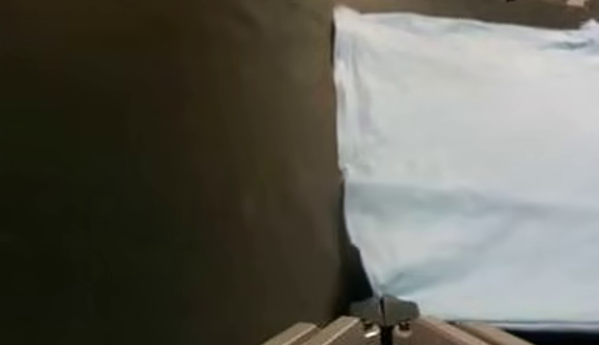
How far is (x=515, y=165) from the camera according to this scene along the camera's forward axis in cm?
35.5

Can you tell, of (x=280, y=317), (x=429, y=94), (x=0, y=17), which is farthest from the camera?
(x=0, y=17)

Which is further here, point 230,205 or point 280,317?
point 230,205

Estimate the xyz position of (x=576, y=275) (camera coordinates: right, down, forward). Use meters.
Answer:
(0.161, 0.060, 0.278)

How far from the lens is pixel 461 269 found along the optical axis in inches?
10.98

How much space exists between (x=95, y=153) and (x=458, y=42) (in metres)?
0.360

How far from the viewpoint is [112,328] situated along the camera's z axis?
0.813 feet

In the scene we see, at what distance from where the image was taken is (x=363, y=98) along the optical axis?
1.383ft

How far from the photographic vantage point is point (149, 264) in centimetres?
27.9

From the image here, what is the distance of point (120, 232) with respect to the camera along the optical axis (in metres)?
0.297

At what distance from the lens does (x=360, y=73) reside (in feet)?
1.491

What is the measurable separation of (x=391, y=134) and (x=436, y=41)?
18.6cm

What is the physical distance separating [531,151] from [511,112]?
5.9 cm

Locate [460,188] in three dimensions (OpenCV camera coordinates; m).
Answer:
(0.107, 0.011, 0.327)

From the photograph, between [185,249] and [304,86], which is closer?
[185,249]

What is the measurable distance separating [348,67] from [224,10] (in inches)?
6.74

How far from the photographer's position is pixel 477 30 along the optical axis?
1.770ft
